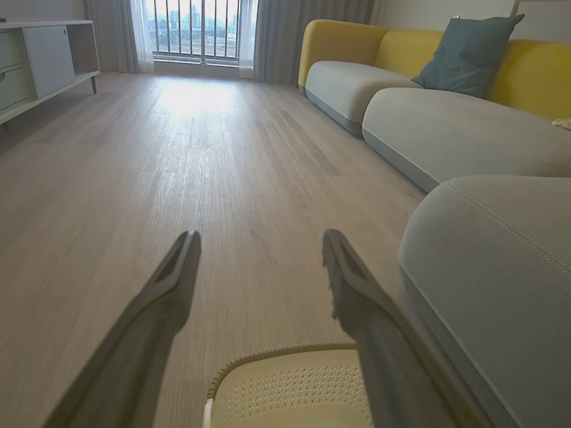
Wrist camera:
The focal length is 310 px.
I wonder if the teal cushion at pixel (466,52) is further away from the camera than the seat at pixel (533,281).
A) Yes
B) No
A
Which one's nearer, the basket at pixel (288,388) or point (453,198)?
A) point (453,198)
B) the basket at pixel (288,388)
B
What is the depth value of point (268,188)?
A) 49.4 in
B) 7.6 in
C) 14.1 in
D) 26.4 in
A
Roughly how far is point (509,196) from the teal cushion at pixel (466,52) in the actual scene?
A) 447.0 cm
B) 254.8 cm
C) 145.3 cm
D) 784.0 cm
C
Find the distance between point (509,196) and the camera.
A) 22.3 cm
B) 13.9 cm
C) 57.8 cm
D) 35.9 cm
C
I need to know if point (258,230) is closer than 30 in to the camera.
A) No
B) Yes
A
